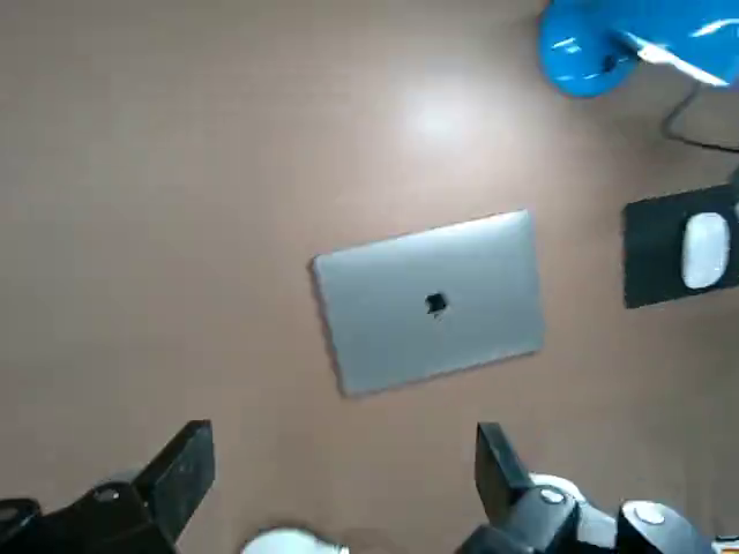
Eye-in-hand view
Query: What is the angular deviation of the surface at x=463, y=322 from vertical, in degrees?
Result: About 89 degrees.
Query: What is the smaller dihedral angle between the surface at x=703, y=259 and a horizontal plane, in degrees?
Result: About 1 degree.
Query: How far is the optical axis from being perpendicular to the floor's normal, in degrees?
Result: About 75 degrees.
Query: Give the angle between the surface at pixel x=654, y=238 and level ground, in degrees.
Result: About 1 degree.
